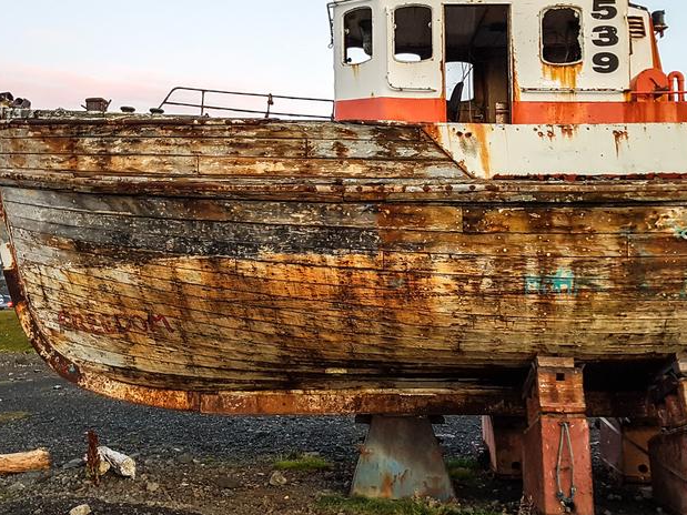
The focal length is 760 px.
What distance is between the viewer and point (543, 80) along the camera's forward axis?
7.37 meters

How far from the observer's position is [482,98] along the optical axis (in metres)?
8.27

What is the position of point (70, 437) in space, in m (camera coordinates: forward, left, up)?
(10.67, 3.86, -2.54)

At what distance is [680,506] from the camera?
23.6 feet

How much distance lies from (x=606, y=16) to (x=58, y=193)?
5620 mm

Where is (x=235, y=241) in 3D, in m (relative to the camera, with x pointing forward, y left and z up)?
(6.69, 0.96, 0.15)

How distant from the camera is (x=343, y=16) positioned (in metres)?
7.70

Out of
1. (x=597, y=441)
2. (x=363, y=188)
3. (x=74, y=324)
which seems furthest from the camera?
(x=597, y=441)

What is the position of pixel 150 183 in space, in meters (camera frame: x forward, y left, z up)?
(6.64, 1.72, 0.66)

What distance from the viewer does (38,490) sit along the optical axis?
772 centimetres

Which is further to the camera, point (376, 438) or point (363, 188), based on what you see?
point (376, 438)

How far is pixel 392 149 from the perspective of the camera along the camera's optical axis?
21.4 feet

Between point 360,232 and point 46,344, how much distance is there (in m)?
3.76

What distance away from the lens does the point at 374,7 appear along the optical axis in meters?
7.47

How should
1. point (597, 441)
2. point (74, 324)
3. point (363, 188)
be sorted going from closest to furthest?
point (363, 188) < point (74, 324) < point (597, 441)

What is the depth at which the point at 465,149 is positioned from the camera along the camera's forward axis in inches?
259

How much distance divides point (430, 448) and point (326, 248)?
2467mm

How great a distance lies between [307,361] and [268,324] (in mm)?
550

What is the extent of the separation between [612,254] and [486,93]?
2.53 m

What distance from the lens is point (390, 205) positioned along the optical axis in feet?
21.4

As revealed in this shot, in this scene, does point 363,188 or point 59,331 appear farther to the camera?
point 59,331

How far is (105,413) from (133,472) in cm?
544

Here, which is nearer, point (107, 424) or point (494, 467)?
point (494, 467)
